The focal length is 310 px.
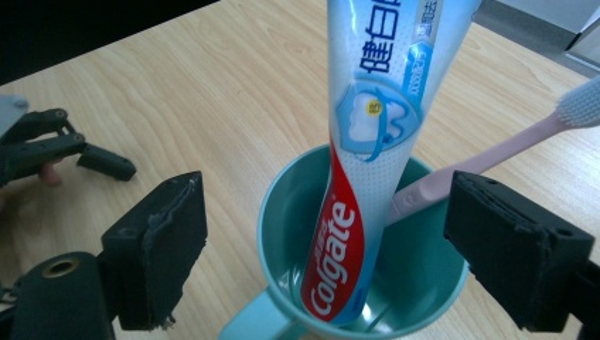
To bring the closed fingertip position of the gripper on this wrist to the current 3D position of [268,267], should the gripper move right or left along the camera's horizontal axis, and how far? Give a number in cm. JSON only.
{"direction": "left", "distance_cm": 2.1}

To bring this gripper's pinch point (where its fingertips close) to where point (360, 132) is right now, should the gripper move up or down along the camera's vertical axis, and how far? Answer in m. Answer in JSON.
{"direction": "up", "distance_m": 0.021}

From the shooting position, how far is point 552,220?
65mm

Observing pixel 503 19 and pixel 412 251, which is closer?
pixel 412 251

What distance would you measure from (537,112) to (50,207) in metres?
0.444

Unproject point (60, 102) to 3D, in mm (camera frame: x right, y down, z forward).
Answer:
(-256, -71, 326)

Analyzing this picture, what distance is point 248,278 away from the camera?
0.707 feet

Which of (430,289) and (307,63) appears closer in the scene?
(430,289)

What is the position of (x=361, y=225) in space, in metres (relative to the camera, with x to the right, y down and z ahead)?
(0.026, 0.024, 0.129)

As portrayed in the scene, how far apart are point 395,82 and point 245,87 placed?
9.46 inches

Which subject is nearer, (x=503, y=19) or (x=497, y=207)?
(x=497, y=207)

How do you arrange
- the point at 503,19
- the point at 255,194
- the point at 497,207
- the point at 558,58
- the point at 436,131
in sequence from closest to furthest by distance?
the point at 497,207 < the point at 255,194 < the point at 436,131 < the point at 558,58 < the point at 503,19

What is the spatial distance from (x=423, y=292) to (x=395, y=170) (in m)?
0.067

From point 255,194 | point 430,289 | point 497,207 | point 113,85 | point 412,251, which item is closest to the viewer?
point 497,207

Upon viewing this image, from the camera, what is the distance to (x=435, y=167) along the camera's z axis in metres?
0.261

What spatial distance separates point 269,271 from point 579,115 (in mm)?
122

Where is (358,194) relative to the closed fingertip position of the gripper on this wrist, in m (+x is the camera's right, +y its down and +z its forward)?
(0.015, 0.004, 0.012)

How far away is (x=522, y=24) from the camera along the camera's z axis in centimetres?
129.5

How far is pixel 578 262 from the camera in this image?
6.1cm

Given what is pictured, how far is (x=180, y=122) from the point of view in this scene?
300 mm

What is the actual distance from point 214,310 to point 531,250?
0.193 meters

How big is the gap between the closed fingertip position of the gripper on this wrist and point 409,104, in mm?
44

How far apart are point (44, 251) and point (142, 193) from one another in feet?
0.260

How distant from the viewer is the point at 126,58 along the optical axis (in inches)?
14.28

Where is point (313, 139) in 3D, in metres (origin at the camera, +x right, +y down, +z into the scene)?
(0.013, -0.027, 0.282)

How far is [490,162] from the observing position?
0.111m

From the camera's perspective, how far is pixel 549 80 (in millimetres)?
314
